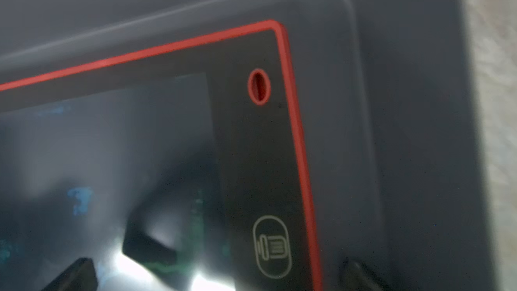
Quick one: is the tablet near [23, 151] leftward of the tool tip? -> Yep
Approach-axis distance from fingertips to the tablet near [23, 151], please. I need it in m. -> Roughly 0.046 metres
